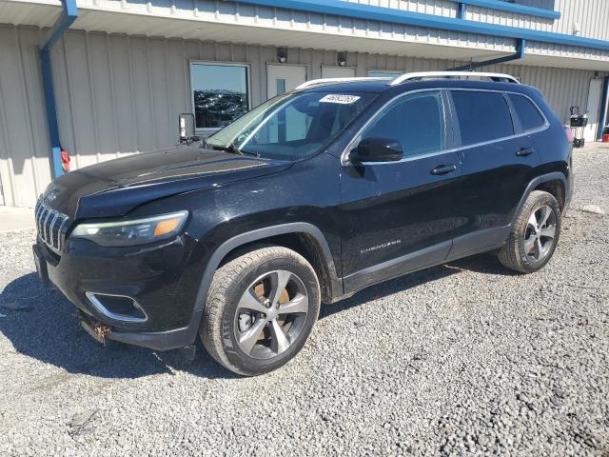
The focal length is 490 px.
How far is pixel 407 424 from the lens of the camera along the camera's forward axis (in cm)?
259

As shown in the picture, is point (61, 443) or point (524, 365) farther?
point (524, 365)

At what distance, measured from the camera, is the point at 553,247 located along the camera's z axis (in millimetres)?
4836

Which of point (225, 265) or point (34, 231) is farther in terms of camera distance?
point (34, 231)

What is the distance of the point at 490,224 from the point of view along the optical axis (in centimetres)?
418

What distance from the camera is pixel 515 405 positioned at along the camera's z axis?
271 cm

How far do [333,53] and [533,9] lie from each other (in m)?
7.22

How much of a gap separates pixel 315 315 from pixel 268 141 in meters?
1.40

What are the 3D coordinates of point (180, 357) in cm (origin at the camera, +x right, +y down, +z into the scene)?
(-83, 87, 329)

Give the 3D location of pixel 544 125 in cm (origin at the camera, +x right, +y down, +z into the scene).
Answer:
(228, -98, 464)

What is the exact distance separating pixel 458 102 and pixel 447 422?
2.54 meters

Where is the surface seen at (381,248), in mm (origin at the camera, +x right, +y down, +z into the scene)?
(542, 138, 3467)

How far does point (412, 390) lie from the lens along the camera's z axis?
2.88 meters

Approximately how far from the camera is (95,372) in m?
3.12

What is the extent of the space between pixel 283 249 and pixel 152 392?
1144 mm

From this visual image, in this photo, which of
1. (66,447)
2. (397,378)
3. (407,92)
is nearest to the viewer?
(66,447)

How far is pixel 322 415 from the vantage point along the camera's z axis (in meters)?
2.67

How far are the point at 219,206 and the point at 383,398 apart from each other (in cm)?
144

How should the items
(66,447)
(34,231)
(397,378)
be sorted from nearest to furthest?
(66,447), (397,378), (34,231)

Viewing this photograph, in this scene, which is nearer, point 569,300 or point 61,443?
point 61,443

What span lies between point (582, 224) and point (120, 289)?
6.05 metres

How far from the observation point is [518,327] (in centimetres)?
364

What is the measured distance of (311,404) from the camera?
278 cm
